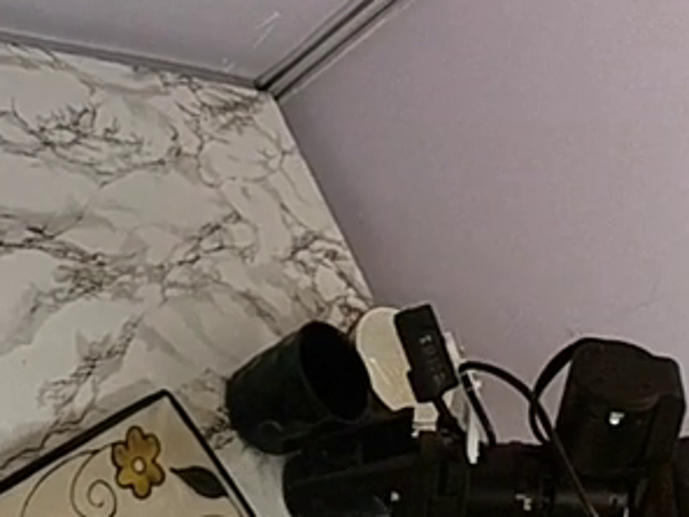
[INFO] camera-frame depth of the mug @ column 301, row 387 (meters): 0.578
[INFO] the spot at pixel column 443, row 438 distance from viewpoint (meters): 0.460
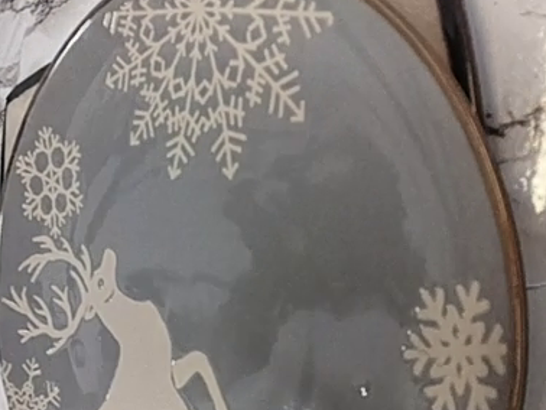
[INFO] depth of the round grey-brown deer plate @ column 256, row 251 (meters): 0.130
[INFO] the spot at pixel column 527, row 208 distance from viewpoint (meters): 0.113
